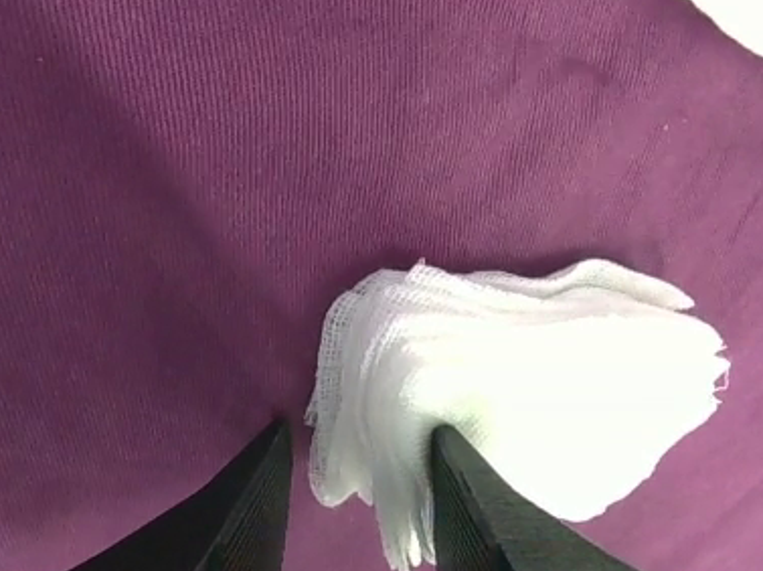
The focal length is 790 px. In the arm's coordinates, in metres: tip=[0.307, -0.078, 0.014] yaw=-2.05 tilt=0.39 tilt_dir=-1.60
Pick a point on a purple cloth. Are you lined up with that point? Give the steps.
Purple cloth: at (69, 122)
Where the gripper would land: (357, 444)
Error right in the picture ≈ -0.037 m
Error up in the picture ≈ 0.069 m
Picture right, in the arm's axes = (cos(yaw), sin(yaw)) = (cos(-2.05), sin(-2.05)) = (-0.461, -0.887)
Picture up, in the arm's axes = (-sin(yaw), cos(yaw)) = (0.887, -0.461)
Move = error right * picture right + error up * picture up = -0.037 * (-0.461, -0.887) + 0.069 * (0.887, -0.461) = (0.078, 0.001) m
New position = tip + move = (0.307, -0.078) + (0.078, 0.001) = (0.385, -0.077) m
Distance to move = sqrt(0.078^2 + 0.001^2) = 0.078 m
Lined up (within 0.02 m)? 0.078 >= 0.02, so no
